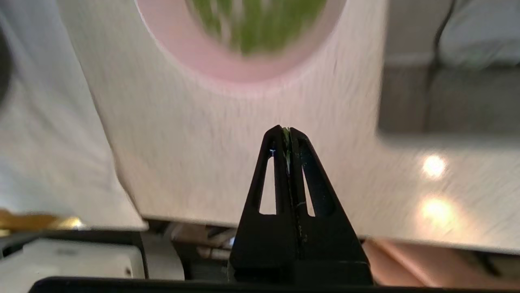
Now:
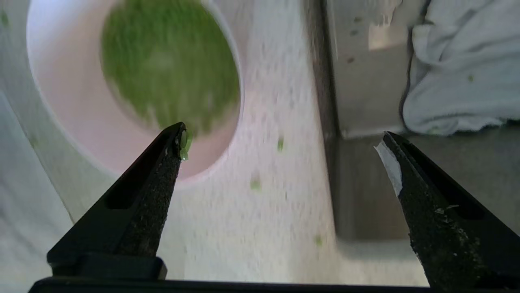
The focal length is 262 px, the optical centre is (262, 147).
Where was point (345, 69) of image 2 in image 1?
out of view
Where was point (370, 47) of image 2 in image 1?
out of view
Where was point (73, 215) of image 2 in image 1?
[93, 88]
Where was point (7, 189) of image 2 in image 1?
[22, 49]
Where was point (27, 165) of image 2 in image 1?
[46, 19]
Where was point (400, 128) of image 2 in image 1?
[435, 53]
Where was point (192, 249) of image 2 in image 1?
[220, 131]
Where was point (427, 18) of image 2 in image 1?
out of view
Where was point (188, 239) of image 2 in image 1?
[218, 118]
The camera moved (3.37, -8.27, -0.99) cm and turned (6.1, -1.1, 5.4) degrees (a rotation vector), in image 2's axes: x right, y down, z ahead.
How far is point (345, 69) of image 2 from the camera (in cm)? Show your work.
Match in image 1: out of view, so can't triangulate
Depth by eye ≈ 35.2 cm
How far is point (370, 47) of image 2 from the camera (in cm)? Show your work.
Match in image 1: out of view, so can't triangulate
Depth by eye ≈ 34.1 cm
